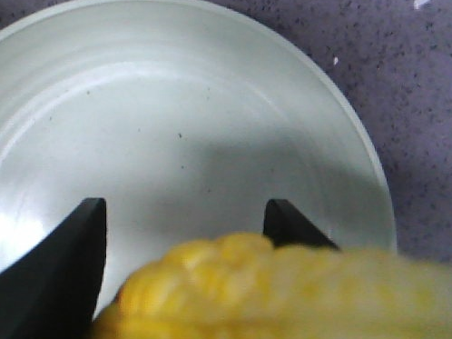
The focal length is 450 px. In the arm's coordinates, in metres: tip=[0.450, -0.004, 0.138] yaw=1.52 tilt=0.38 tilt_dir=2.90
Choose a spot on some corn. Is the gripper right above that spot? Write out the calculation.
Corn: pixel (230, 293)
Going straight down, the gripper lands at: (189, 232)
Gap right in the picture ≈ 0.003 m
Gap up in the picture ≈ 0.001 m
Picture right, in the arm's axes = (cos(yaw), sin(yaw)) = (cos(1.52), sin(1.52)) = (0.051, 0.999)
Picture up, in the arm's axes = (-sin(yaw), cos(yaw)) = (-0.999, 0.051)
Move = gap right × picture right + gap up × picture up = 0.003 × (0.051, 0.999) + 0.001 × (-0.999, 0.051) = (-0.001, 0.003) m
Target = tip + move = (0.450, -0.004) + (-0.001, 0.003) = (0.449, -0.001) m
Distance to move = √((-0.001)² + 0.003²) = 0.003 m
Lined up (within 0.02 m)? 0.003 < 0.02, so yes
